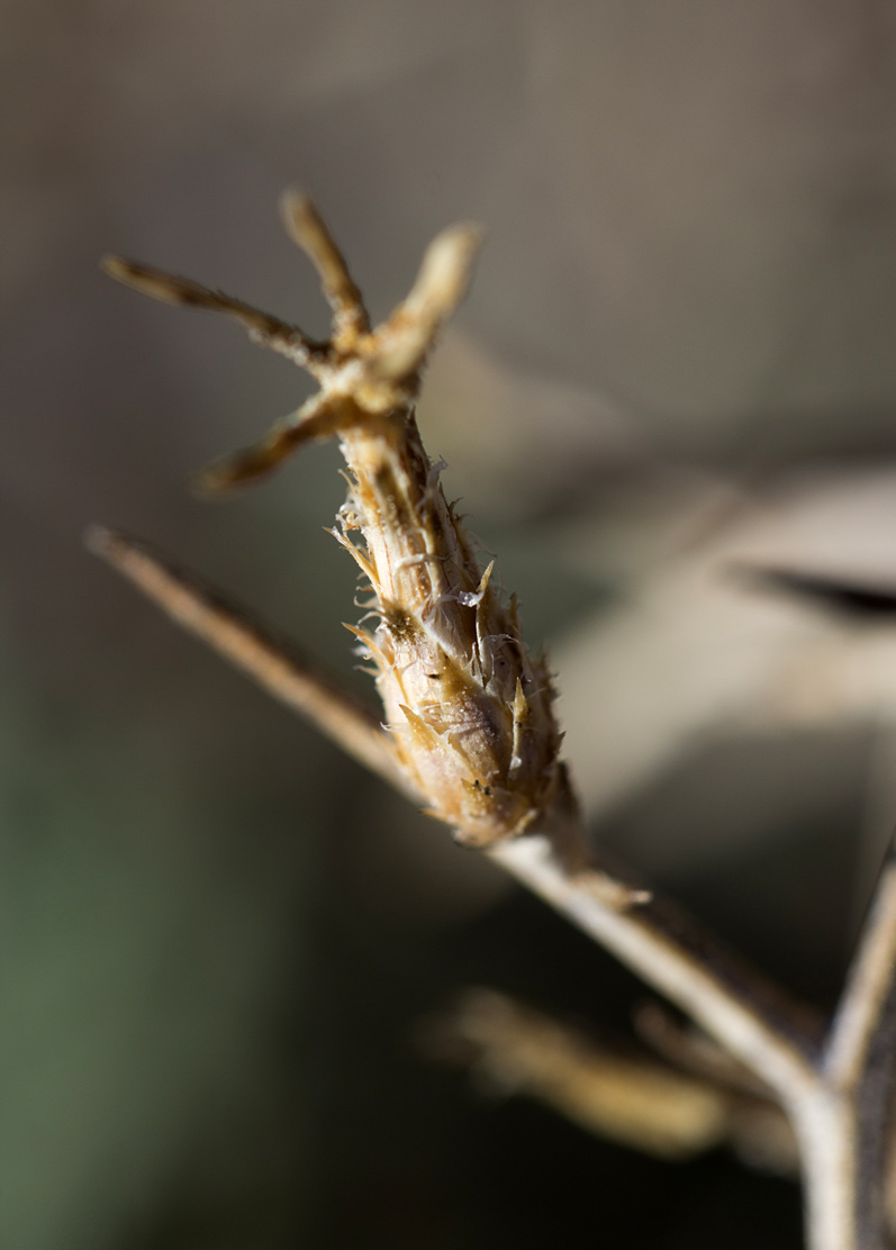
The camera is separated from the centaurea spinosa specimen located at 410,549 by 2.4 centimeters.
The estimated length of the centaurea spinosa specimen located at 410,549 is 1.2 centimeters.
